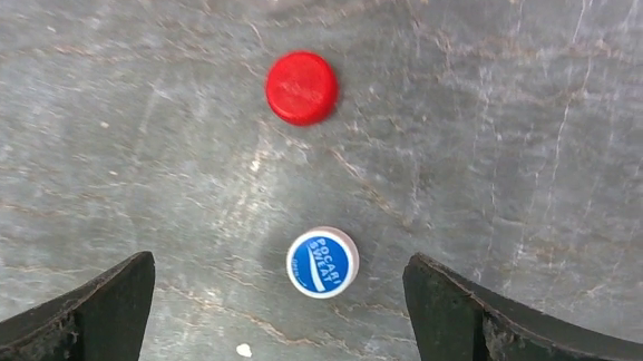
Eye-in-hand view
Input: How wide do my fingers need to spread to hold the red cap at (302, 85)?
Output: ~3.2 cm
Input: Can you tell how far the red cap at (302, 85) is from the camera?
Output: ~18.9 cm
